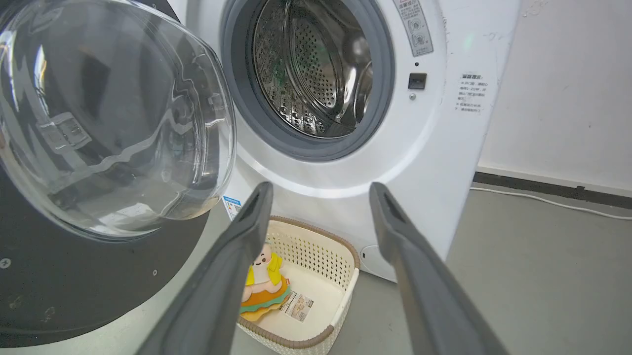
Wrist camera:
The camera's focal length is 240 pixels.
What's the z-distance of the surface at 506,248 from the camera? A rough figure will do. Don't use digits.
Twenty-five inches

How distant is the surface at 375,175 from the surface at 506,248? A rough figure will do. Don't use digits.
Nineteen inches

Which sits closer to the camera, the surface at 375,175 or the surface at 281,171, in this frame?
The surface at 375,175

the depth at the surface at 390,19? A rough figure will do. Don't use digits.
Twelve inches

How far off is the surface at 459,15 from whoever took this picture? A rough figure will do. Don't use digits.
Ten inches

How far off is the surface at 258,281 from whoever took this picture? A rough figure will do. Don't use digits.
Twenty inches

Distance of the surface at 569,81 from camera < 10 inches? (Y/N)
N

